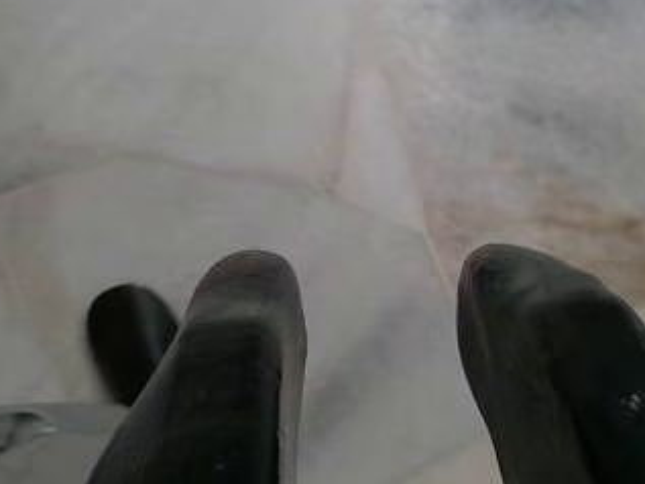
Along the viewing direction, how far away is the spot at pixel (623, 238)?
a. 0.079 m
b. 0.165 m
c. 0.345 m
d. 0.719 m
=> d. 0.719 m
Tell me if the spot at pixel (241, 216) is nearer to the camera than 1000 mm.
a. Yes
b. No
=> a. Yes
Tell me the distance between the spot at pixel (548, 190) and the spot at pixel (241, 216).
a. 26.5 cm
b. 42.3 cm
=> a. 26.5 cm
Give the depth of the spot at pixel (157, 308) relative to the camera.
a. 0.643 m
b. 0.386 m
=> a. 0.643 m
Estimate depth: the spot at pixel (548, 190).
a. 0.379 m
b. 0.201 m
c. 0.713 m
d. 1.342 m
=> c. 0.713 m
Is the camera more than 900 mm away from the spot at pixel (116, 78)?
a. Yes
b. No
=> b. No
